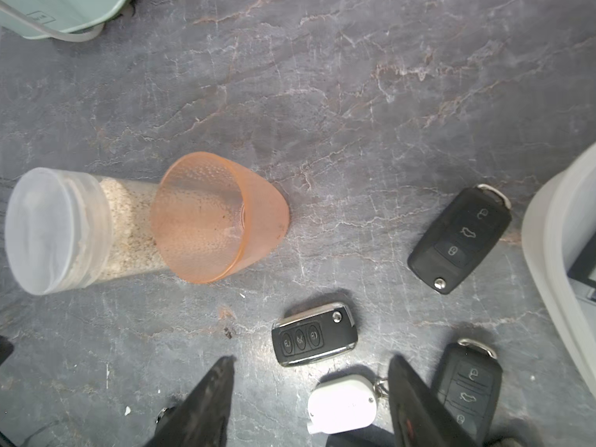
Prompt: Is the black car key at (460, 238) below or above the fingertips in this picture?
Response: above

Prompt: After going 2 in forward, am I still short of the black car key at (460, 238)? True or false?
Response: true

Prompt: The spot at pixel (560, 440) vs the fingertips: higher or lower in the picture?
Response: lower

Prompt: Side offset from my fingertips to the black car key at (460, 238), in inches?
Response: right by 3.6 in

